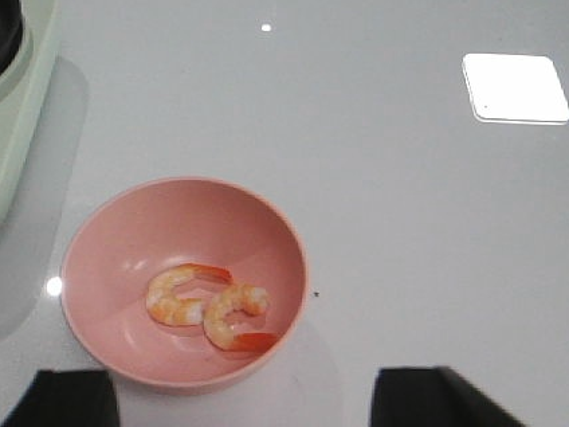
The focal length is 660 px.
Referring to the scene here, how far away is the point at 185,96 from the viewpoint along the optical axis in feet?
1.716

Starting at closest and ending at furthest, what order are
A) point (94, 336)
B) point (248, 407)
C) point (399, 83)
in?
point (94, 336) → point (248, 407) → point (399, 83)

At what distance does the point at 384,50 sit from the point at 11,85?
1.005 feet

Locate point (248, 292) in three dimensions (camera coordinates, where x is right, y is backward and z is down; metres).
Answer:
(-0.021, -0.395, 0.047)

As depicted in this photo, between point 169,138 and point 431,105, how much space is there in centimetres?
20.8

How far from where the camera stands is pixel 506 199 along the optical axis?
0.485 metres

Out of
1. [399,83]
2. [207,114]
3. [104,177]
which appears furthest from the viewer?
[399,83]

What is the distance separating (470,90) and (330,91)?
4.42 inches

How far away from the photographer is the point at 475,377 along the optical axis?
15.67 inches

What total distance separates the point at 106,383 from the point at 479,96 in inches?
19.50

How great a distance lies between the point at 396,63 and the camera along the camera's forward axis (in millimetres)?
567

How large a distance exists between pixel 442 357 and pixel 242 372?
0.144 m

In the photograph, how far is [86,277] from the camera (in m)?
0.362

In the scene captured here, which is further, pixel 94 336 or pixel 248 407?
pixel 248 407

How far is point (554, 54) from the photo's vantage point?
0.588 metres

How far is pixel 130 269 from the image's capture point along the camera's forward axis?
1.293 ft

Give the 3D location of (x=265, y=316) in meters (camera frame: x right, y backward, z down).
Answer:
(-0.011, -0.386, 0.060)

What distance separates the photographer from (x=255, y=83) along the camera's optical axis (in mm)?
538

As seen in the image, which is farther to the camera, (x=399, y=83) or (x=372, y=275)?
(x=399, y=83)

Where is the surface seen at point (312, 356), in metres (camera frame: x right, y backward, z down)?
(0.016, -0.395, 0.085)

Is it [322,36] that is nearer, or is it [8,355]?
[8,355]

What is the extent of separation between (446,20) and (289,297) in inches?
13.78

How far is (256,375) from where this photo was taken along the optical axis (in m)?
0.385
